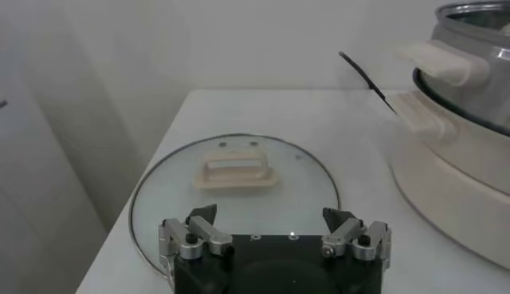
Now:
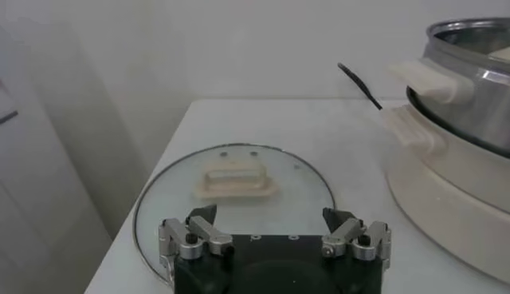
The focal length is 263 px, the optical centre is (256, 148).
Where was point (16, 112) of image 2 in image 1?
[5, 102]
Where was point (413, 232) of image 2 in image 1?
[419, 222]
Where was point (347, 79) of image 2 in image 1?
[348, 68]
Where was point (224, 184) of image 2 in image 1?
[224, 174]
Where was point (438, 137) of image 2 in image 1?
[448, 122]
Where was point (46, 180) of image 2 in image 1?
[39, 173]
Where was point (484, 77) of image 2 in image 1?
[500, 56]
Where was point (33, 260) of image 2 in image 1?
[27, 255]
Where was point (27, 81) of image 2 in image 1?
[17, 71]
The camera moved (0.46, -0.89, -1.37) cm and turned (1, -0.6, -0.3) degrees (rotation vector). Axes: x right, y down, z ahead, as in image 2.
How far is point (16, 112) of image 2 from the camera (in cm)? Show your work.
In image 1: (5, 102)
Lens distortion: small
Corrected for the turn = (5, 102) rotated by (-1, 0.6, 0.3) degrees = (11, 106)
Shift in y = 106 − 112 = -6 px, too small to triangulate
Depth ≈ 49.9 cm
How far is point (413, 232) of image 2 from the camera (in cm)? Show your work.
In image 1: (419, 222)
Lens distortion: small
Corrected for the turn = (419, 222) rotated by (-1, 0.6, 0.3) degrees = (423, 228)
Shift in x = 423 − 413 = 10 px
Pixels from centre = 423 − 256 = 167 px
Depth = (focal length × move right − pixels from centre × move ahead) ÷ shift = (263 × 0.46 − 167 × (-1.37)) ÷ 10 = (120.98 − (-228.79)) ÷ 10 = 349.77 ÷ 10 = 35.0 cm
